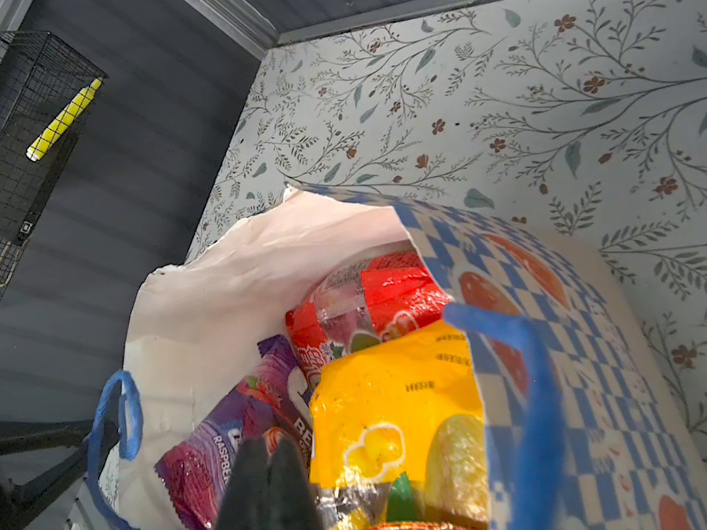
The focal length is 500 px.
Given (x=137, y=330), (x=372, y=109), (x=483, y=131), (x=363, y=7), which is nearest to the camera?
(x=137, y=330)

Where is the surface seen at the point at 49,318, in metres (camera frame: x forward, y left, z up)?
(0.680, 0.446, -0.075)

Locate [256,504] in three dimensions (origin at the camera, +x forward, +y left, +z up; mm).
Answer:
(79, 15, -33)

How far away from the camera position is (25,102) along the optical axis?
1.871ft

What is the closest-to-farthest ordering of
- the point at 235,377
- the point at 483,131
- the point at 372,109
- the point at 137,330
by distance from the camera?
1. the point at 137,330
2. the point at 235,377
3. the point at 483,131
4. the point at 372,109

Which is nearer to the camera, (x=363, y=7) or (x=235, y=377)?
(x=235, y=377)

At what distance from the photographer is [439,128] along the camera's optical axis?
545 millimetres

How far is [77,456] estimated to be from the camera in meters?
0.266

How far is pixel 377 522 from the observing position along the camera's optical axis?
25.5cm

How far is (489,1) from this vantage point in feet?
1.845

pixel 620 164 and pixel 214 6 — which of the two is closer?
pixel 620 164

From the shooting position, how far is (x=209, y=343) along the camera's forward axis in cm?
35.6

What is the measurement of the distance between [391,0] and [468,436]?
1.984ft

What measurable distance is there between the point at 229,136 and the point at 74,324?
387 mm

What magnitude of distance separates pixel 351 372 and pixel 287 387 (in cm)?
8.4

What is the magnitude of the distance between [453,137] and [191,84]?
47.4 centimetres

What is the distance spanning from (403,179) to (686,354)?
278 millimetres

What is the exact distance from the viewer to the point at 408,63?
0.599 metres

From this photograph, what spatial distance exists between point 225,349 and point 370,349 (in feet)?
0.401

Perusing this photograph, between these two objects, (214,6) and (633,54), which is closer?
(633,54)

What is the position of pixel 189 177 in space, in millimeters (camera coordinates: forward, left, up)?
(804, 284, 140)

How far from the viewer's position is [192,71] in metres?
0.770

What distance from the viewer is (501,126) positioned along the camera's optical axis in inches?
19.75
